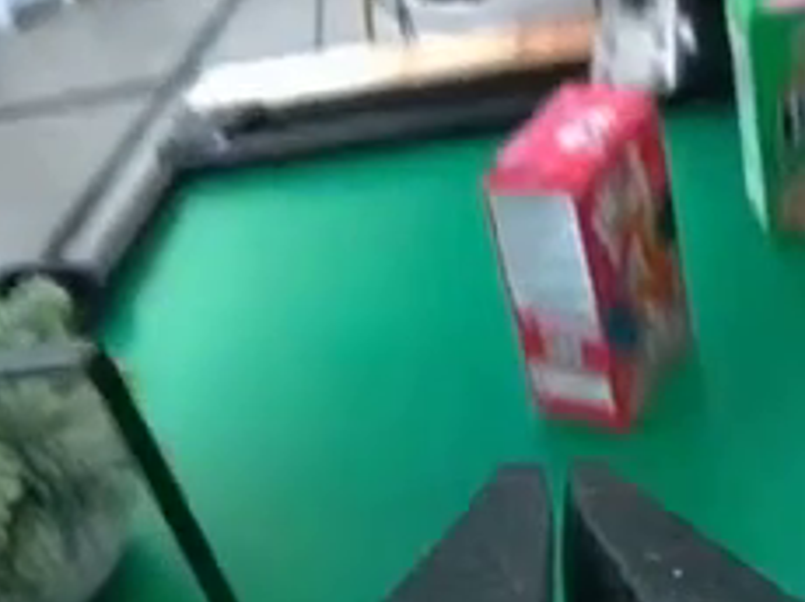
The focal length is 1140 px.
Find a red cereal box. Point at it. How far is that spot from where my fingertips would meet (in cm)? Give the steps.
Where the fingertips would meet: pixel (556, 510), depth: about 11.0 cm
Red cereal box: pixel (575, 180), depth: about 40.7 cm
Ahead = object depth - fingertip depth = 40.7 - 11.0 = 29.7 cm
Right of the fingertips: about 3.5 cm
Down from the fingertips: about -6.6 cm
Total distance = sqrt(ahead^2 + right^2 + down^2) = sqrt(29.7^2 + 3.5^2 + (-6.6)^2) = 30.6 cm
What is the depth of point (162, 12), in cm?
363.4
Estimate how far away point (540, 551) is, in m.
0.084
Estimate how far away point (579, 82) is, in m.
0.725
